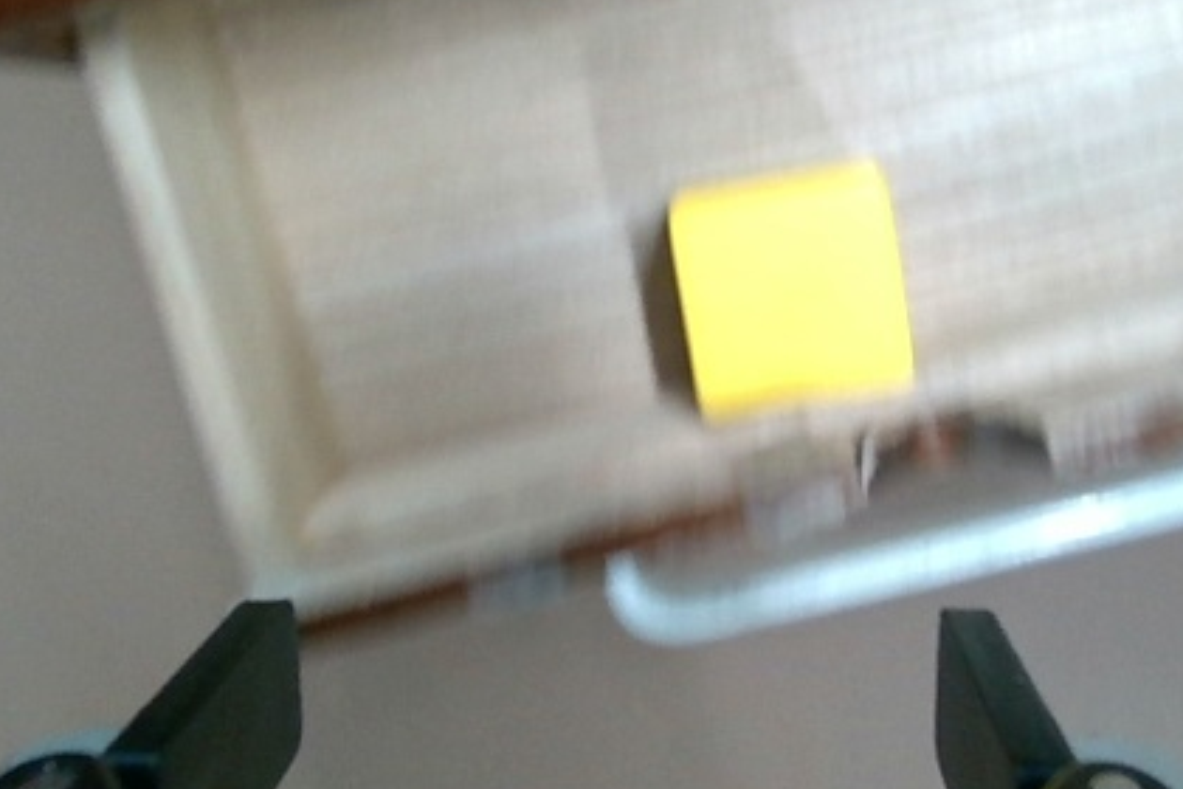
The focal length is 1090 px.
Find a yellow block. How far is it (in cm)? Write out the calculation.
Position in the image: (790, 277)
Endpoints: (773, 175), (810, 400)
Size in the image = √((810 - 773)² + (400 - 175)²) = 228 px
True size ≈ 5.4 cm
Distance from the camera = focal length × true size / size in the image = 1090 × 5.4 / 228 = 25.8 cm
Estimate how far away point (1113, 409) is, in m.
0.24
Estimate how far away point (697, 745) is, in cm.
42.7
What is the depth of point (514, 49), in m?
0.28
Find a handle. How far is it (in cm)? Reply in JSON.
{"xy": [990, 517], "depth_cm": 27.4}
